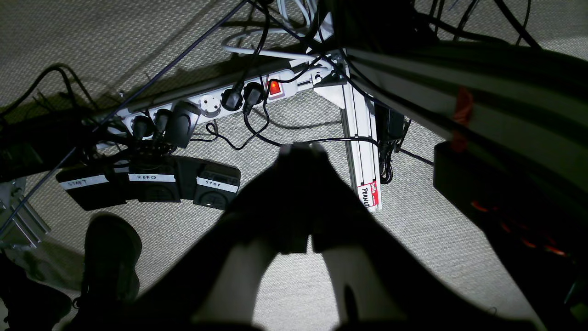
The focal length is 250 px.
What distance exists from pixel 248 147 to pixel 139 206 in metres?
0.303

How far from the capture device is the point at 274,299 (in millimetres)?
904

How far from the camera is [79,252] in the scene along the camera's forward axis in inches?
24.81

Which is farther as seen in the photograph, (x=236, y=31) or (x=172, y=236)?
(x=172, y=236)

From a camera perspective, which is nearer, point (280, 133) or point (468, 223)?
point (280, 133)

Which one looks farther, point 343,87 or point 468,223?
point 468,223

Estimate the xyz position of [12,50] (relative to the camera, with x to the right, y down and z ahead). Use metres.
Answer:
(-0.535, -0.220, 0.450)

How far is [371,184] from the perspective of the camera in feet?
2.014

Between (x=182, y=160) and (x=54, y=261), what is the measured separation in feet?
1.533

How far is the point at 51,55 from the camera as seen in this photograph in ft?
1.509

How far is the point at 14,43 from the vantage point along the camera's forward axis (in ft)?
1.462

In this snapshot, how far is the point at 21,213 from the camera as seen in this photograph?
1.760 feet

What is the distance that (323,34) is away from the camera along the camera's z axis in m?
0.435

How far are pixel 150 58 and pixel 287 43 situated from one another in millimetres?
264

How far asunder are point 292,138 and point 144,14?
1.182 feet

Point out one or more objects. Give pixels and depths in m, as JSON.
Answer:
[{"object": "aluminium frame leg", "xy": [366, 161], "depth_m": 0.579}, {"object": "white power strip", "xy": [207, 104], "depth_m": 0.440}, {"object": "dark shoe", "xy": [110, 257], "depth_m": 0.595}]

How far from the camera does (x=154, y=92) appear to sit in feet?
1.644

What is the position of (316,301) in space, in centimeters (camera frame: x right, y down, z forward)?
(6.7, 50.1, 93.5)
